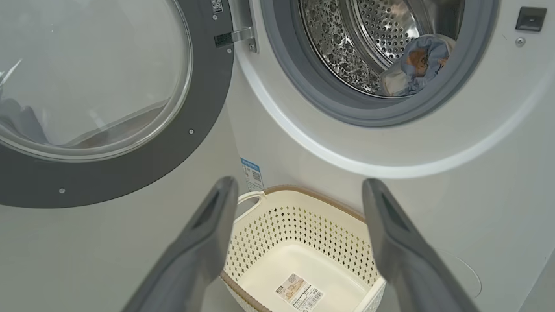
1. Where in the image do you see the basket, and how far from the camera (in centimetres)?
(287, 229), 65 cm
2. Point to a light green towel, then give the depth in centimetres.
I don't see a light green towel.
